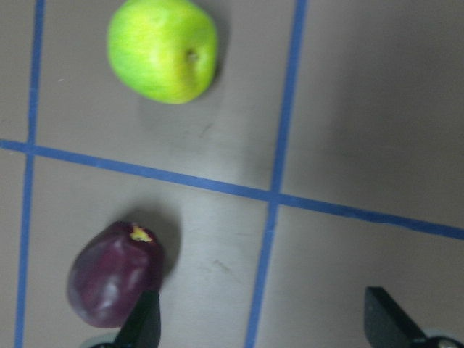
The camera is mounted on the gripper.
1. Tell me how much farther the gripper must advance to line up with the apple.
8.9 centimeters
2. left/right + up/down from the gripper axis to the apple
6.3 centimeters left and 14.2 centimeters up
